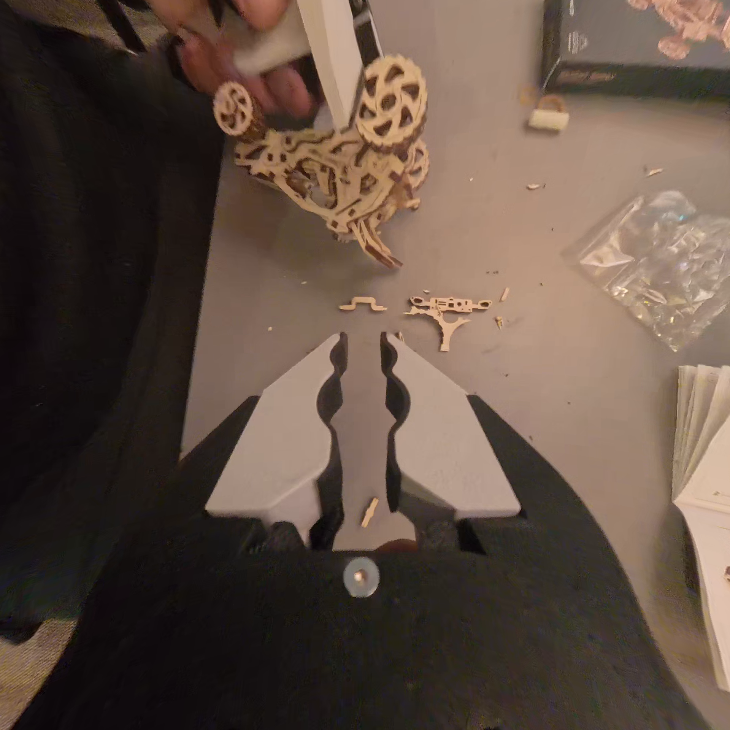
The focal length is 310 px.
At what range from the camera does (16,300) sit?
0.425ft

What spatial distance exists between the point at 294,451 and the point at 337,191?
0.513 ft

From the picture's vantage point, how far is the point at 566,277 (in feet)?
0.71

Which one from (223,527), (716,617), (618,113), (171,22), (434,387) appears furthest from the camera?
(618,113)

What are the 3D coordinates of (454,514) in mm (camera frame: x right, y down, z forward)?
(18, 31, 63)

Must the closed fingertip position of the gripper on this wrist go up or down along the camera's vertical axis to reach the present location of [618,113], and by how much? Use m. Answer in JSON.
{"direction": "up", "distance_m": 0.179}

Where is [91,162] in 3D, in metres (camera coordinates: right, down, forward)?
(-0.158, -0.116, 0.176)

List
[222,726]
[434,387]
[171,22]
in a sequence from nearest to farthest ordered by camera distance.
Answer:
[222,726] → [434,387] → [171,22]

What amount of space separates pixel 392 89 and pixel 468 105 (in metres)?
0.16

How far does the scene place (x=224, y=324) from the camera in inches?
8.43

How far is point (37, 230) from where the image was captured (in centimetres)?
13.9

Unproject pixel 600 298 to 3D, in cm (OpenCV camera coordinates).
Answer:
(16.5, -4.7, 21.4)

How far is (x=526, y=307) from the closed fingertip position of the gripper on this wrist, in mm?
131

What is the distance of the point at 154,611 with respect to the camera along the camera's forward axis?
0.04 m

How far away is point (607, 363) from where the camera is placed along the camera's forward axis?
207 millimetres

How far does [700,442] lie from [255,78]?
345 mm

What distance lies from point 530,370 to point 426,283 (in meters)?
0.09

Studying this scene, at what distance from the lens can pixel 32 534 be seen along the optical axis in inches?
7.56

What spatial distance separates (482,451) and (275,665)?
5.7 centimetres

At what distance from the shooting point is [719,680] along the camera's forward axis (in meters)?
0.15

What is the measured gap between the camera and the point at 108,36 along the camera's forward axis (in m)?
1.11

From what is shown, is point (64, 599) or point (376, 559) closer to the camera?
point (376, 559)

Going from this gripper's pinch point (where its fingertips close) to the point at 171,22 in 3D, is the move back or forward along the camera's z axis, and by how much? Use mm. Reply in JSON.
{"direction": "forward", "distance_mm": 31}

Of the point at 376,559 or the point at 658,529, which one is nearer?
the point at 376,559

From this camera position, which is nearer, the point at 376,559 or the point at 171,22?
the point at 376,559

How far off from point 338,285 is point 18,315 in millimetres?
160

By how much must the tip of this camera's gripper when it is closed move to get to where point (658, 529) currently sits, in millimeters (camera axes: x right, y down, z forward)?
(182, 117, 38)
